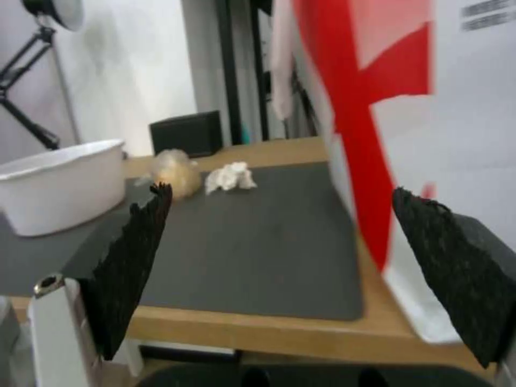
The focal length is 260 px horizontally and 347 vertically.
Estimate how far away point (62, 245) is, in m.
0.389
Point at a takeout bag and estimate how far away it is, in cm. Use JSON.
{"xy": [430, 108], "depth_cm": 16.2}
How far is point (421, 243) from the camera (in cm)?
9.9
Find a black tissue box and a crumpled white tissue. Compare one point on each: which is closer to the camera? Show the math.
Black tissue box: pixel (185, 135), depth ~ 81.1 cm
Crumpled white tissue: pixel (231, 177), depth ~ 50.4 cm
Depths: 50.4 < 81.1
Closer to the camera: crumpled white tissue
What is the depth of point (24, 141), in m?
1.082
